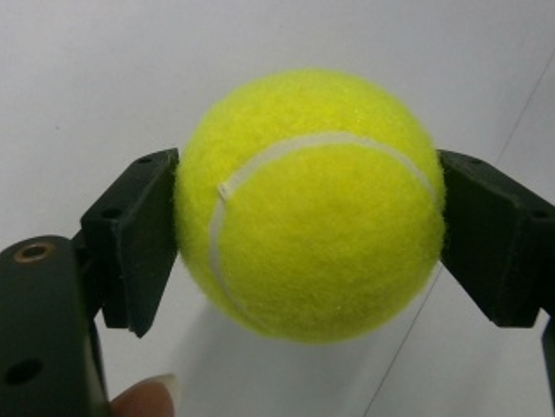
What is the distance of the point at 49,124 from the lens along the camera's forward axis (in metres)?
0.182

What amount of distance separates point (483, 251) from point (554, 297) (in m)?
0.016

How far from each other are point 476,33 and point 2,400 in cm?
26.9

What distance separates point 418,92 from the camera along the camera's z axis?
0.678 ft

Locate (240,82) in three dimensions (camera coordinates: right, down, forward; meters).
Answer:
(-0.020, -0.067, 0.198)

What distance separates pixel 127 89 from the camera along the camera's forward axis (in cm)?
19.2

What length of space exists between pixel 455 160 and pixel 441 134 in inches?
4.30

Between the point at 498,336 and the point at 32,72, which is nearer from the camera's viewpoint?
the point at 498,336

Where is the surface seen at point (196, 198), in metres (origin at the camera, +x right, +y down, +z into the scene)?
(-0.019, -0.002, 0.089)

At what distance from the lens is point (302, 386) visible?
0.154 m

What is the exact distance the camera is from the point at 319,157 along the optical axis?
3.12 inches

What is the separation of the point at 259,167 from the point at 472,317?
5.54 inches

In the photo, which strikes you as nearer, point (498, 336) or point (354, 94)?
point (354, 94)

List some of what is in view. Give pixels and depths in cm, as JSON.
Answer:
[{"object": "fuzzy yellow tennis ball", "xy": [313, 204], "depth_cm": 8.0}]

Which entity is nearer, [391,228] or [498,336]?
[391,228]

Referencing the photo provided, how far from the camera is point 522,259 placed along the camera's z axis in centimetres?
7.7

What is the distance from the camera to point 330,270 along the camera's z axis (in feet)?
0.273

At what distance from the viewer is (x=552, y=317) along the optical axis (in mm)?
75
